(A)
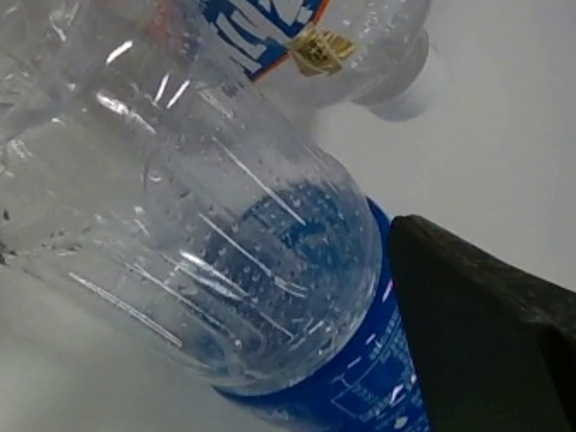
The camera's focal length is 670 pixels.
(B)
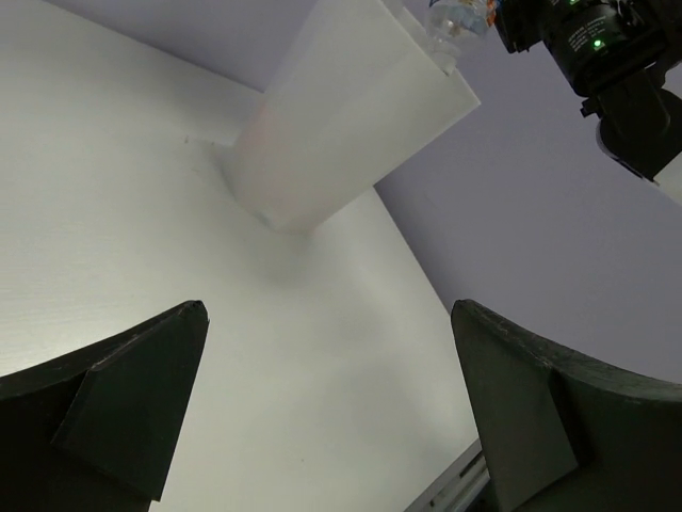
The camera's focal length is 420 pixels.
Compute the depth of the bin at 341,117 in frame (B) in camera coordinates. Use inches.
17.2

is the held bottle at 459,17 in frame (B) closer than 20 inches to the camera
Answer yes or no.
Yes.

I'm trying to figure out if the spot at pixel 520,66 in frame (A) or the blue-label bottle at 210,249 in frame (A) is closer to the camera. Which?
blue-label bottle at 210,249 in frame (A)

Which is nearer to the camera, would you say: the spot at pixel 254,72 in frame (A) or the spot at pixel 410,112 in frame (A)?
spot at pixel 254,72 in frame (A)

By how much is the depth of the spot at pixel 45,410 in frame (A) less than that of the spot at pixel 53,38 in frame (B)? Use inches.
12.3

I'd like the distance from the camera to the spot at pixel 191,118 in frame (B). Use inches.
22.5

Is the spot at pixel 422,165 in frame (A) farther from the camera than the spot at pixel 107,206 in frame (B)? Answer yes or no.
No.

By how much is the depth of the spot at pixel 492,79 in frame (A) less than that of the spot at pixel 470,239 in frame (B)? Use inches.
18.2

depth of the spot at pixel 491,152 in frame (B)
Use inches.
31.6

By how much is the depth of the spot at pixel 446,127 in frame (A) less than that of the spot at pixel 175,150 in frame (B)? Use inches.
7.4

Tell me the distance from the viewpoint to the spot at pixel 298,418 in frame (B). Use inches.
16.2

